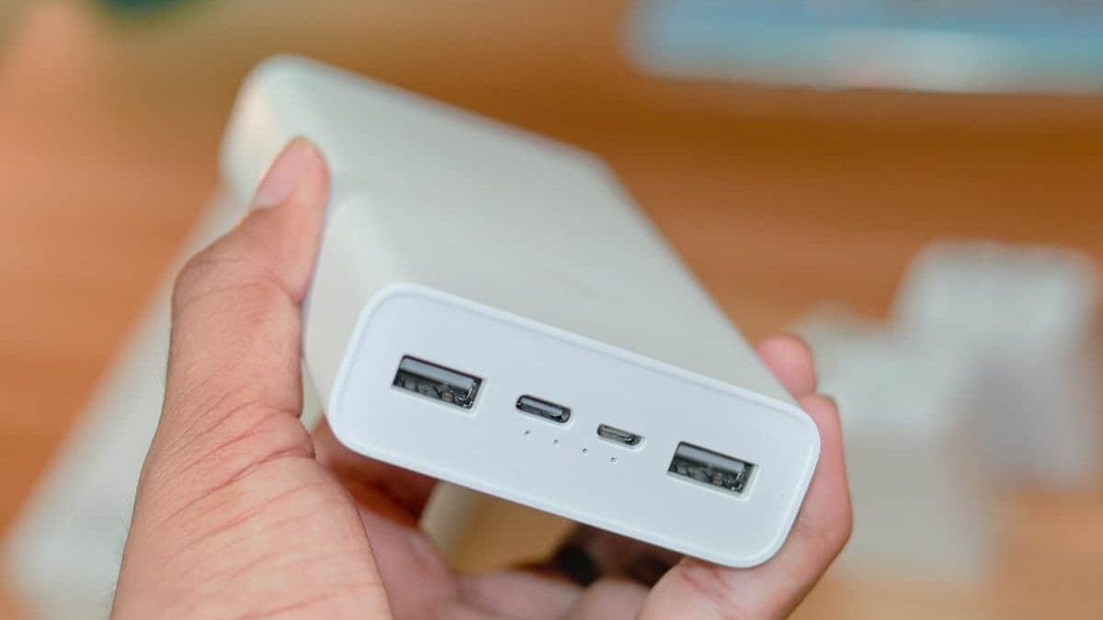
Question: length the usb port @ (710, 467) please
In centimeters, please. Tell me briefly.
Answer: Estimated 1.2 centimetres.

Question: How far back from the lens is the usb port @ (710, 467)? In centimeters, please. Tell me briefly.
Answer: 30.3 centimetres, roughly.

